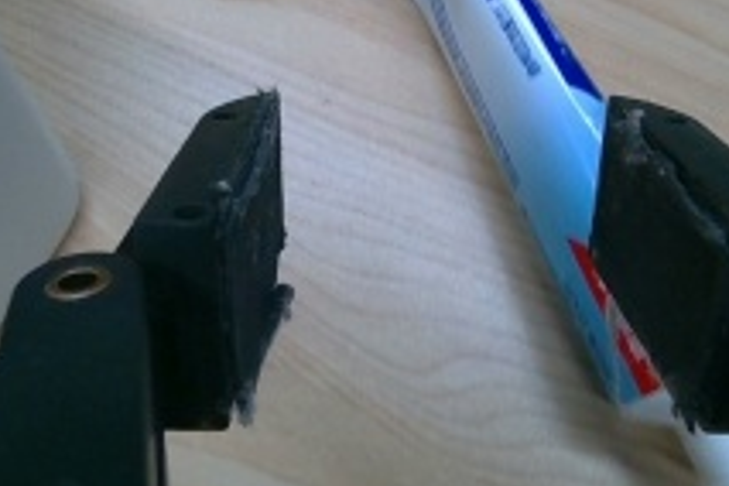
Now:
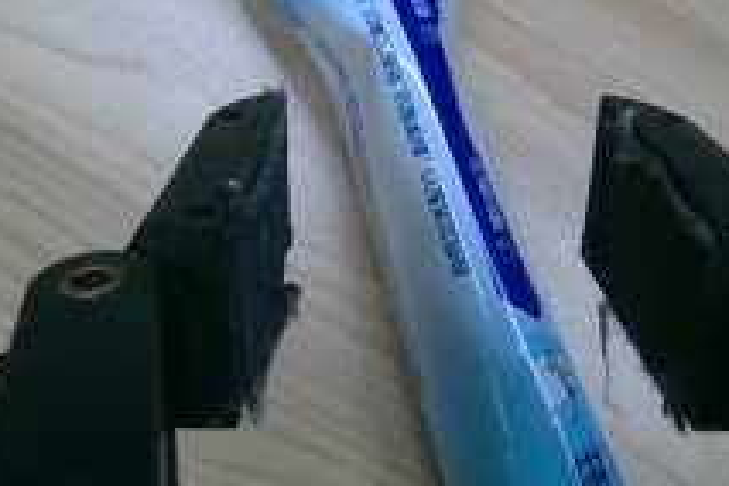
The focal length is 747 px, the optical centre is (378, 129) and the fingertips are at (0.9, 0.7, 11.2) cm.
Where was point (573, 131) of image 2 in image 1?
[623, 19]
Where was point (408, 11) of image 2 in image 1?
out of view
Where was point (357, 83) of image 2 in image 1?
out of view
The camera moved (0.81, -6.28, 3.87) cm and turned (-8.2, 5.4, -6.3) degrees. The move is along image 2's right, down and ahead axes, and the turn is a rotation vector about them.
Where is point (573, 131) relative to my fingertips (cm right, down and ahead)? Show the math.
In image 1: (623, 19)
Lens distortion: small
With the camera's turn undone = (623, 19) rotated by (8.2, -5.4, 6.3) degrees = (569, -64)
Disparity in y = -64 - 131 = -195 px
Pixels from centre = -64 - 129 = -193 px
Depth = (focal length * move down - pixels from centre * move ahead) / disparity = (747 * (-6.28) - (-193) * 3.87) / (-195) = (-4691.16 - (-746.91)) / (-195) = -3944.25 / (-195) = 20.2 cm
Right of the camera = (x - centre x) * depth / focal length = (573 - 378) * 20.2 / 747 = 5.3 cm
Down from the camera = (y - centre y) * depth / focal length = (131 - 129) * 20.2 / 747 = 0.1 cm
From the fingertips = (right, down, depth) - fingertips = (5.3, 0.1, 20.2) - (0.9, 0.7, 11.2) = (4.4, -0.6, 9.0) cm
Between the fingers? no
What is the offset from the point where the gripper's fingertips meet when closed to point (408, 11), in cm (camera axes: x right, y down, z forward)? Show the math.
In image 1: out of view, so can't triangulate
Depth by eye ≈ 16.0 cm
Right of the camera = (x - centre x) * depth / focal length = (408 - 378) * 16.0 / 747 = 0.6 cm
Down from the camera = (y - centre y) * depth / focal length = (11 - 129) * 16.0 / 747 = -2.5 cm
From the fingertips = (right, down, depth) - fingertips = (0.6, -2.5, 16.0) - (0.9, 0.7, 11.2) = (-0.3, -3.2, 4.8) cm
Between the fingers? no
